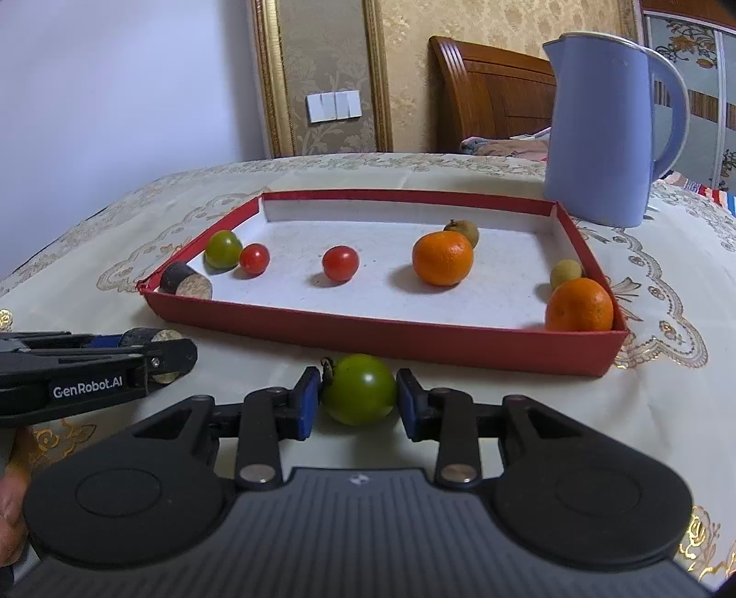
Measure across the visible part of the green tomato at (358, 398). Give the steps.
Physical span ≈ 2.9 cm
Opposite edges: (358, 353), (358, 425)
Span in pixels = 425 - 353 = 72 px
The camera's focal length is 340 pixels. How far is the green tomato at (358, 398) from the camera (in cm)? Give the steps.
Depth = focal length × physical span / span in pixels = 340 × 2.9 / 72 = 13.7 cm
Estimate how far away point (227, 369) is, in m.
0.193
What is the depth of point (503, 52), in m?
1.105
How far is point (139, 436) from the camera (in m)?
0.064
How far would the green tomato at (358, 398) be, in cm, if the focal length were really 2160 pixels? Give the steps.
Depth = focal length × physical span / span in pixels = 2160 × 2.9 / 72 = 87.0 cm
